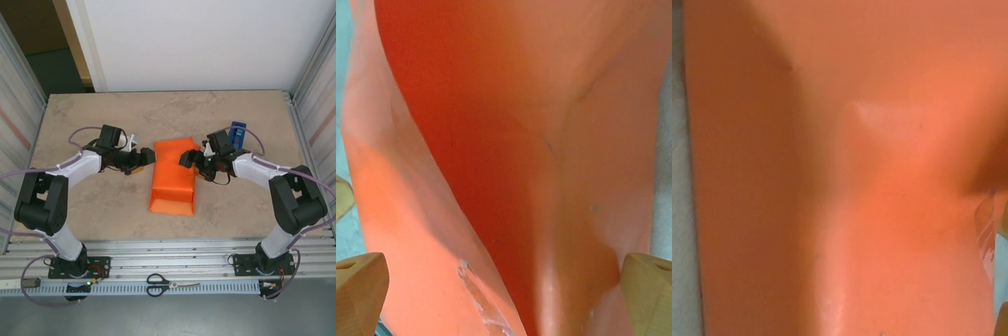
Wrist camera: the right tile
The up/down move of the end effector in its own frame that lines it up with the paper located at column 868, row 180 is 1.6 centimeters up.
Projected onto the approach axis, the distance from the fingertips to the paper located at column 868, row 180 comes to 4.3 centimeters.
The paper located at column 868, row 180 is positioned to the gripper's right.
